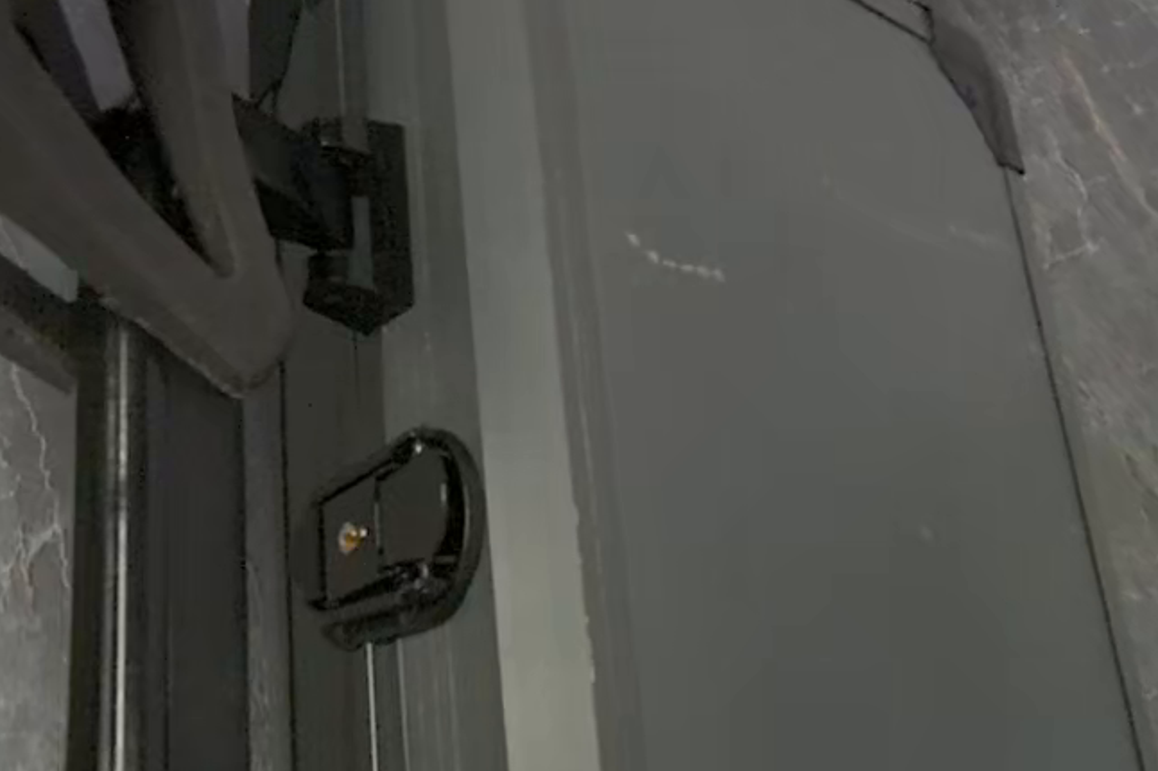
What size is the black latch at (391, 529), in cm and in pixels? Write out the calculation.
Actual size ≈ 3.0 cm
Edges: (373, 458), (417, 632)
Apparent size = √((417 - 373)² + (632 - 458)²) = 179 px
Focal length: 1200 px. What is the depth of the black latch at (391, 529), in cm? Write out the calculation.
Distance = focal length × actual size / apparent size = 1200 × 3.0 / 179 = 20.1 cm
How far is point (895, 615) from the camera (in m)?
0.257
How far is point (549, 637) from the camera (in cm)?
19.5
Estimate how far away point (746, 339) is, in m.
0.246
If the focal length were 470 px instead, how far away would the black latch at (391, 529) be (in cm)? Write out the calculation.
Distance = focal length × actual size / apparent size = 470 × 3.0 / 179 = 7.9 cm
